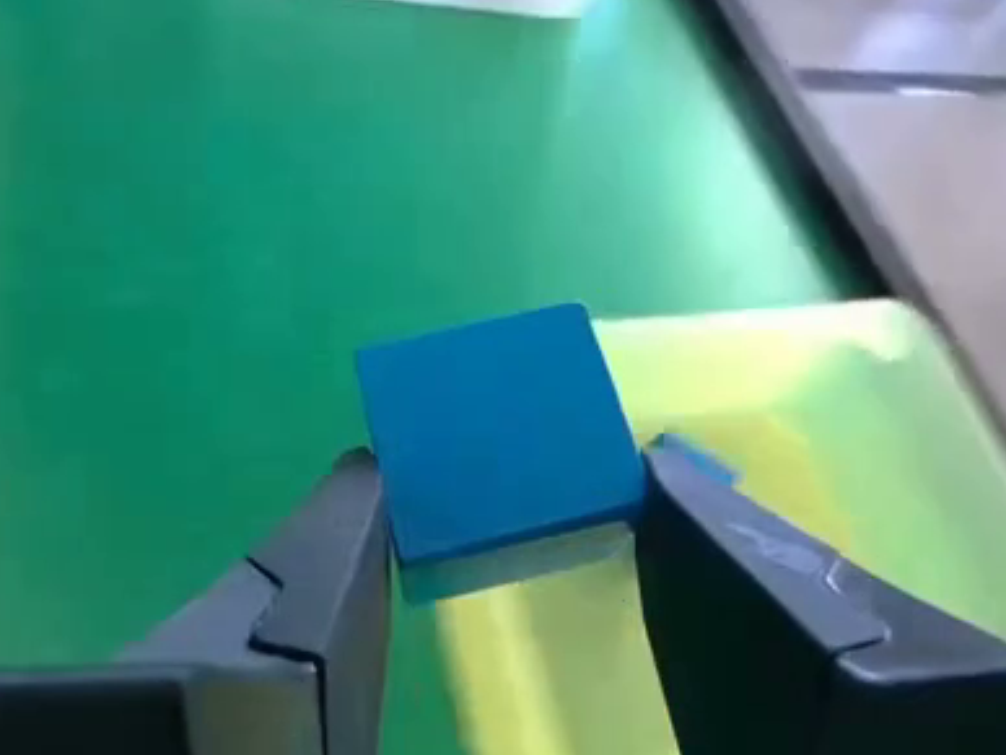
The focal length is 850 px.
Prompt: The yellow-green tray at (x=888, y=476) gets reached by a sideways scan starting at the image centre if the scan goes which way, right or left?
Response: right

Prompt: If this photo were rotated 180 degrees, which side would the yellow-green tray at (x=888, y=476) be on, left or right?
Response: left

